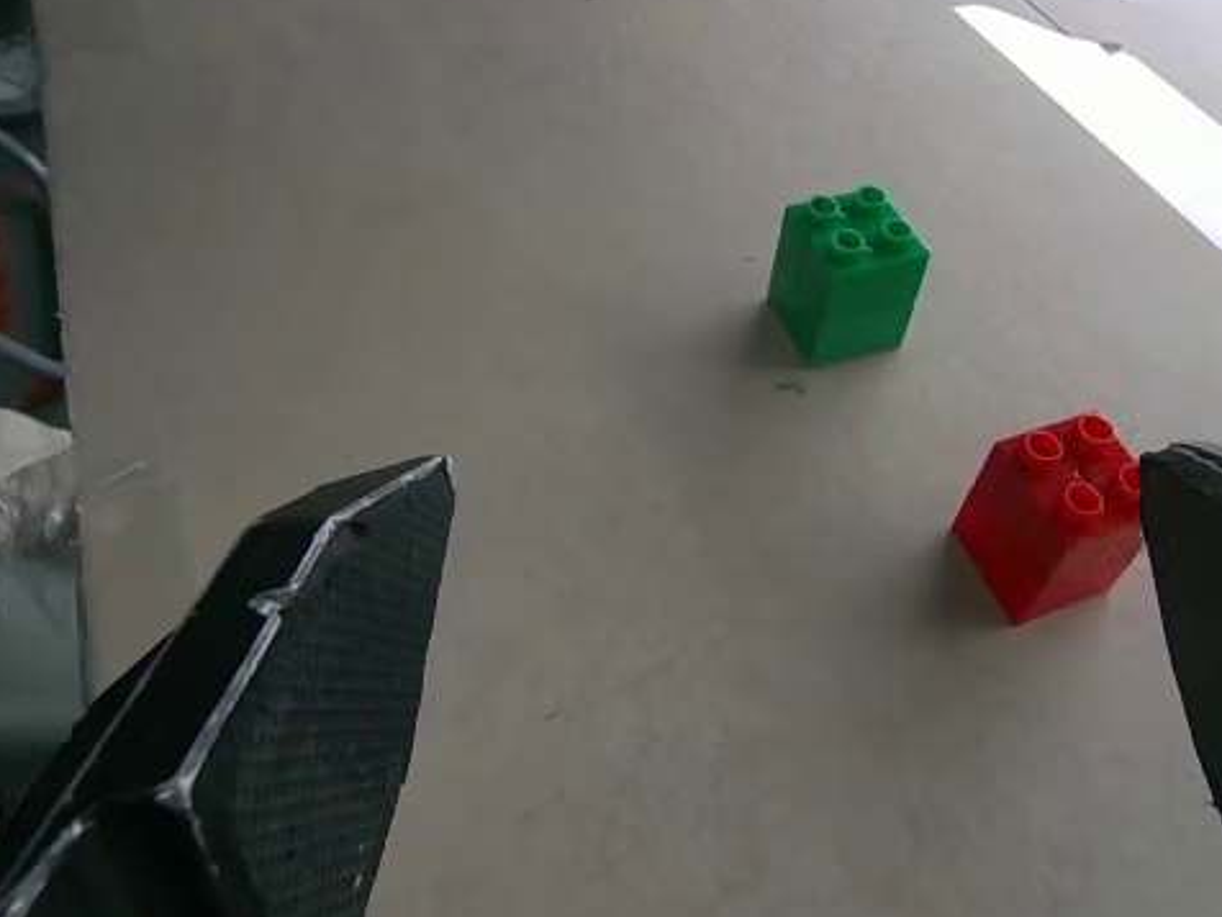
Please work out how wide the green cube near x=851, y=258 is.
1.9 inches
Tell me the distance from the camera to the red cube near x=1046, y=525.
8.7 inches
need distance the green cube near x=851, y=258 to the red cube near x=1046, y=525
3.4 inches
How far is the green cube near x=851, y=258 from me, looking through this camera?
10.5 inches
